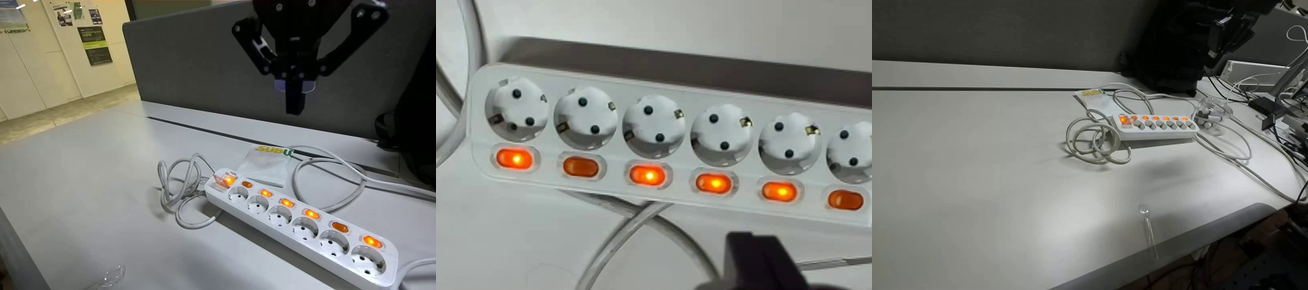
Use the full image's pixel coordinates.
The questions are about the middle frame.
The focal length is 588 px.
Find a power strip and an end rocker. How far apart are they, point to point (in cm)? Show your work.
Power strip: at (681, 171), depth ≈ 36.9 cm
End rocker: at (514, 159), depth ≈ 37.0 cm
Difference in the image plane ≈ 10.6 cm
Depth difference = 37.0 - 36.9 = 0.1 cm
Distance = sqrt(difference in the image plane^2 + depth difference^2) = sqrt(10.6^2 + 0.1^2) = 10.6 cm
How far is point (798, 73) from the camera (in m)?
0.393
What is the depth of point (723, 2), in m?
0.373
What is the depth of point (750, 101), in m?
0.358
